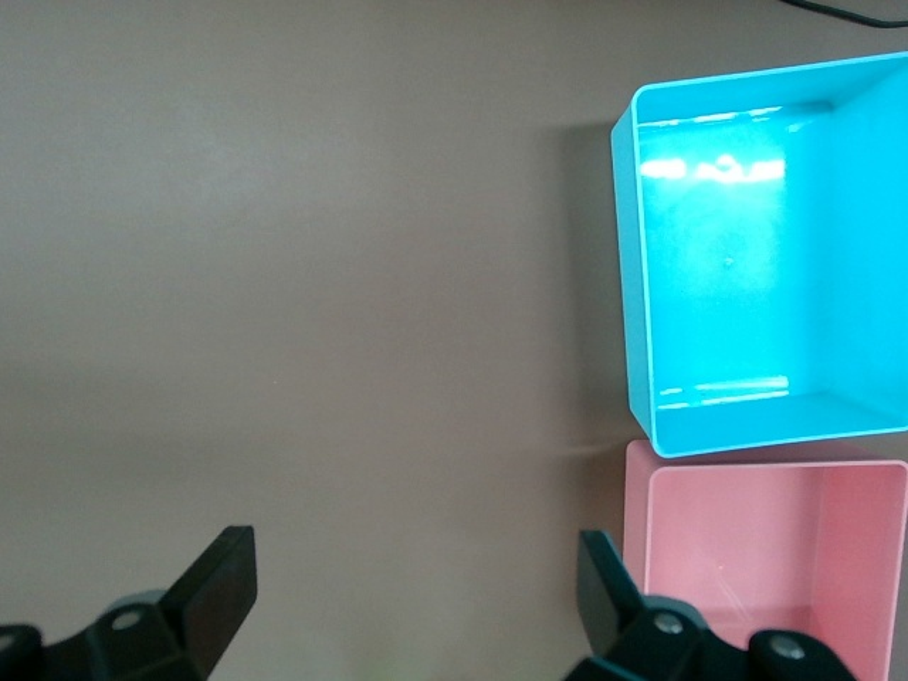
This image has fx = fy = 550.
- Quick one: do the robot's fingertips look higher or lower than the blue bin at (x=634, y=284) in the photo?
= lower
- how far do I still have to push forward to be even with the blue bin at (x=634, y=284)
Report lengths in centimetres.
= 34.6
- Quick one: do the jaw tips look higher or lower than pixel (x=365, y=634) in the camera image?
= higher
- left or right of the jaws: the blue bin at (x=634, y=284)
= right
